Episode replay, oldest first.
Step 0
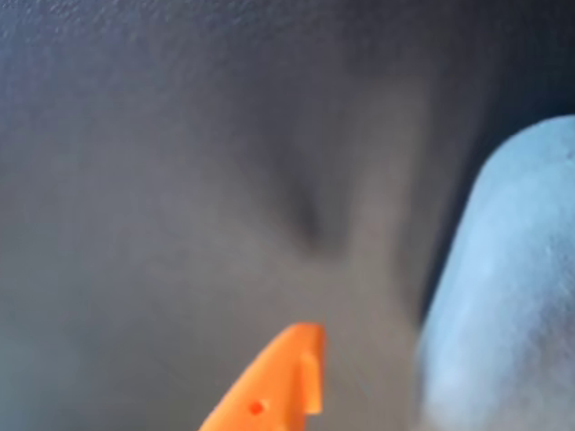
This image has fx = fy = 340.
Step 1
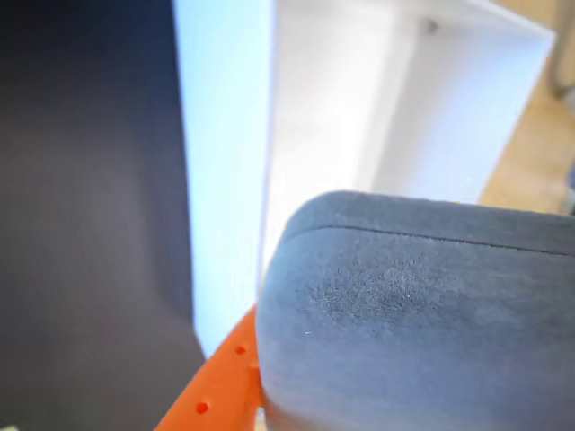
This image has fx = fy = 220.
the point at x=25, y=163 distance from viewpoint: 0.139 metres
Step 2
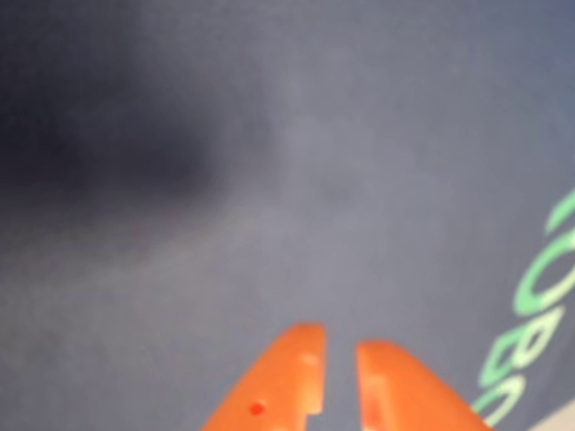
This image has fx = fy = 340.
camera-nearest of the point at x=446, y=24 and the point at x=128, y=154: the point at x=128, y=154
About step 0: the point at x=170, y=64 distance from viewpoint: 0.111 metres
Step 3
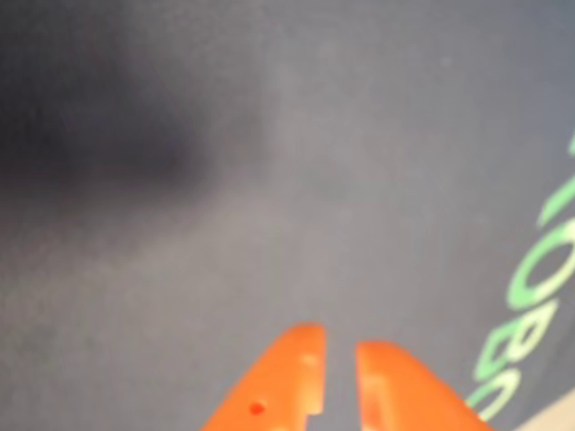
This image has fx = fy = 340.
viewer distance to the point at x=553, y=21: 0.165 metres
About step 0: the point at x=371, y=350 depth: 0.141 metres
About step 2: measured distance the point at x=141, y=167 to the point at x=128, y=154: 0.005 metres
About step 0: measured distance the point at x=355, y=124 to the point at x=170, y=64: 0.063 metres
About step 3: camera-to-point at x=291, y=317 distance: 0.185 metres
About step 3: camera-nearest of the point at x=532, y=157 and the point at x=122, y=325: the point at x=122, y=325
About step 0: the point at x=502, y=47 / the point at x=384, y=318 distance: 0.099 metres
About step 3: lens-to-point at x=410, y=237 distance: 0.195 metres
